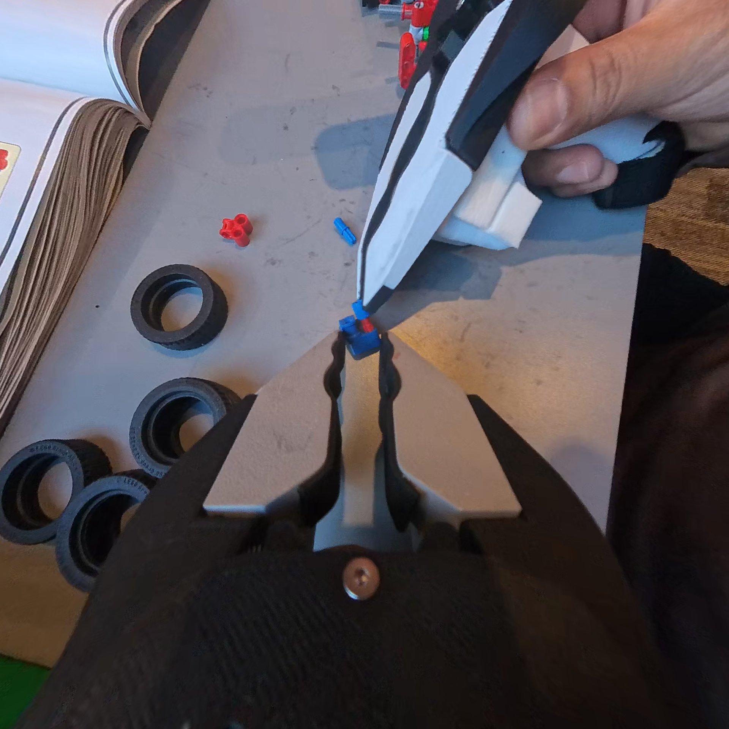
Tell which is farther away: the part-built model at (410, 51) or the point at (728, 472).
Farther: the part-built model at (410, 51)
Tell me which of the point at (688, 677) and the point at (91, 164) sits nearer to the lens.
The point at (688, 677) is closest.
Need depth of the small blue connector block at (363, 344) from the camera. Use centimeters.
The small blue connector block at (363, 344) sits about 14.6 cm away.
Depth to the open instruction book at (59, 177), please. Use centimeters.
It's 15.3 cm away.
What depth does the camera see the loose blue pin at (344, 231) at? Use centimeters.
Estimated at 16.6 cm.
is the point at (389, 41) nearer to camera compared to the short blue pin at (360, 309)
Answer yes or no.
No
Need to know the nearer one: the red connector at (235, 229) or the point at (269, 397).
The point at (269, 397) is nearer.
